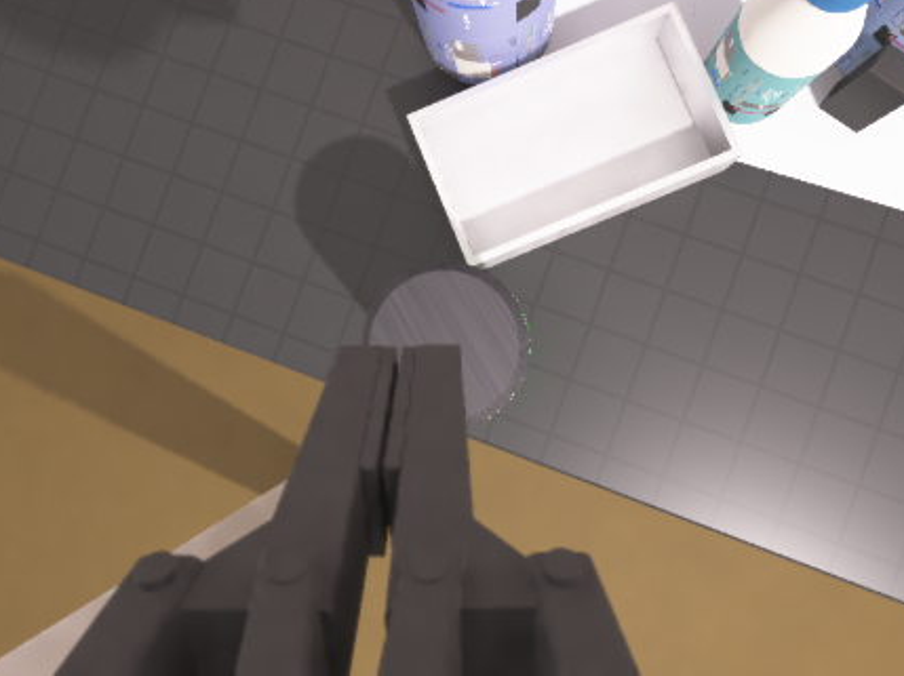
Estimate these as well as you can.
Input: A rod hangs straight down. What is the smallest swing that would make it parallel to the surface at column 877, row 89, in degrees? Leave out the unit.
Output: 1
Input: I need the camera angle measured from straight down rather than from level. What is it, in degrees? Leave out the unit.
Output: 5
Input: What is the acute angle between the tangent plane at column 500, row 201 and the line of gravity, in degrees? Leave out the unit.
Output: 90
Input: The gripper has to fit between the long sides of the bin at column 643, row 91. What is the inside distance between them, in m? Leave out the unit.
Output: 0.077
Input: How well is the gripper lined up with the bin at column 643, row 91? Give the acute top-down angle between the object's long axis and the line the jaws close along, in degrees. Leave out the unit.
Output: 21
